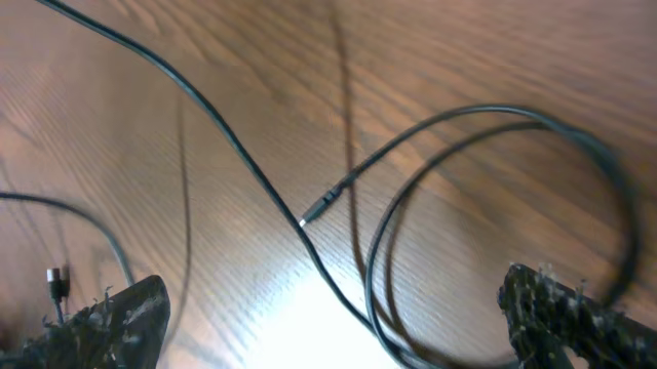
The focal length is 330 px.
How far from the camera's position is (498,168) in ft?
0.653

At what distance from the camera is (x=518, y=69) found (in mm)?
203

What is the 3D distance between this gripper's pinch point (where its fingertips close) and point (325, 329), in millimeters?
145

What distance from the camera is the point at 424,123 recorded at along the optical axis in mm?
219

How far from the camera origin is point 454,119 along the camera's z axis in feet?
0.699

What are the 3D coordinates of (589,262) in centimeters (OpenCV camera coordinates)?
(14.1, 4.3, 17.5)

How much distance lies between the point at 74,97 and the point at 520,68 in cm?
44.2

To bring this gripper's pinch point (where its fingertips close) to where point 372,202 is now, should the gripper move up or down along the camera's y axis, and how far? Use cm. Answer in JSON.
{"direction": "up", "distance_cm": 2.2}

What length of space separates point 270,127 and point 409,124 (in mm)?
109

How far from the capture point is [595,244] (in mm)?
175

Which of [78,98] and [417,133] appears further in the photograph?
[78,98]

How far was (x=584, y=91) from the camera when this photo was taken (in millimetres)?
188

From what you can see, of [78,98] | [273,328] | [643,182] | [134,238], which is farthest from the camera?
[78,98]

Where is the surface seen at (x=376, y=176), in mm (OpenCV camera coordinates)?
(35, -4, 227)

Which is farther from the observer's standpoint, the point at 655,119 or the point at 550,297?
the point at 655,119

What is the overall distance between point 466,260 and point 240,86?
0.220 m

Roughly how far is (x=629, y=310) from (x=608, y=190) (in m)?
0.061

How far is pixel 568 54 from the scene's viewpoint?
0.194 metres

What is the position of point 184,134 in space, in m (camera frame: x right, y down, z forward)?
(-0.128, -0.044, 0.302)

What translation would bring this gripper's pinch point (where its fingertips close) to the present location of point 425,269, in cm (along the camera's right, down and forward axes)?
(6.2, 1.9, 11.2)

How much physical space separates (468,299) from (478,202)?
0.058 metres

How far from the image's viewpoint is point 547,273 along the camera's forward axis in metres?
0.182

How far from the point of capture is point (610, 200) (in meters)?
0.176

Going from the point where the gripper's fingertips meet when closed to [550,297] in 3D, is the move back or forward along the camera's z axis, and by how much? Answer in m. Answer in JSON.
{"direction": "back", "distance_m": 0.019}

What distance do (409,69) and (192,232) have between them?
0.215 metres

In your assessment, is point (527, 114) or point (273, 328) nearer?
point (527, 114)

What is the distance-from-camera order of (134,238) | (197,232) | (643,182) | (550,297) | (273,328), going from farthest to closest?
1. (134,238)
2. (197,232)
3. (273,328)
4. (643,182)
5. (550,297)
